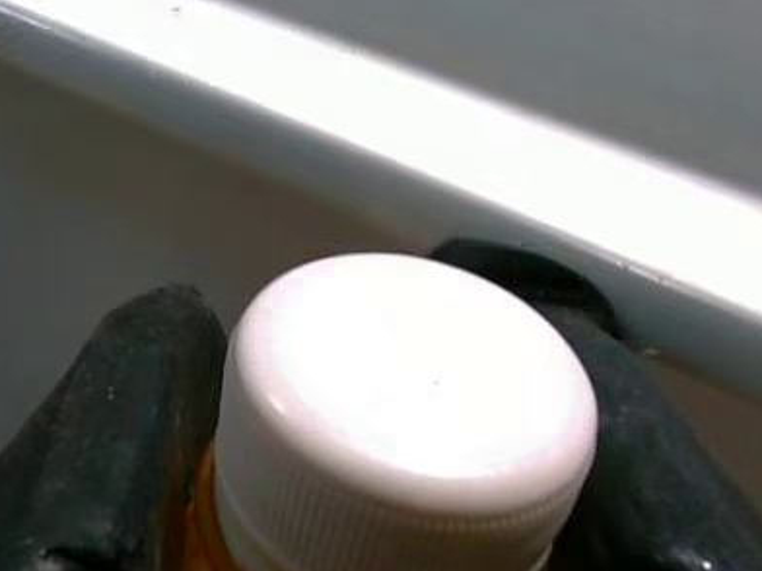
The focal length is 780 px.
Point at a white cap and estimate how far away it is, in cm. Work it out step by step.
Location: (409, 428)
Opposite edges: (227, 380), (560, 525)
Size in the image = sqrt((560 - 227)^2 + (525 - 380)^2) = 363 px
Actual size: about 2.8 cm
Distance = focal length * actual size / size in the image = 780 * 2.8 / 363 = 6.0 cm
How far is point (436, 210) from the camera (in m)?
0.095
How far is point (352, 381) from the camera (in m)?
0.060
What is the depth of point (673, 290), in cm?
8.5
